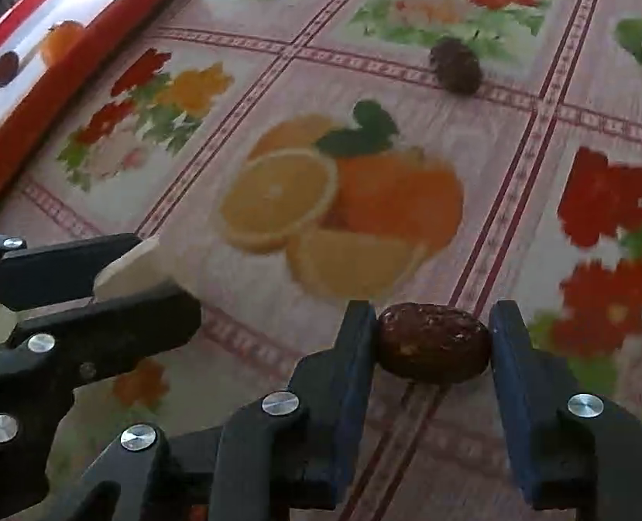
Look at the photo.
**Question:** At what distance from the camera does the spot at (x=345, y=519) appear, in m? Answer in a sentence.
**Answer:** Measured from the camera, the spot at (x=345, y=519) is 0.114 meters away.

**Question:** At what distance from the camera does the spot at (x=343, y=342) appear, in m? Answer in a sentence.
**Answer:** Measured from the camera, the spot at (x=343, y=342) is 0.105 meters away.

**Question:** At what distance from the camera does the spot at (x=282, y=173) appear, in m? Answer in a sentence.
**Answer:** Measured from the camera, the spot at (x=282, y=173) is 0.175 meters away.

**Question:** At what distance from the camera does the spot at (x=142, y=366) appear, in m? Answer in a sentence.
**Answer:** Measured from the camera, the spot at (x=142, y=366) is 0.154 meters away.

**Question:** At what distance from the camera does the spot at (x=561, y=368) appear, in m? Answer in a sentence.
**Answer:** Measured from the camera, the spot at (x=561, y=368) is 0.087 meters away.

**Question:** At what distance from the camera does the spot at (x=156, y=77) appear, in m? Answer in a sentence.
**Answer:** Measured from the camera, the spot at (x=156, y=77) is 0.234 meters away.

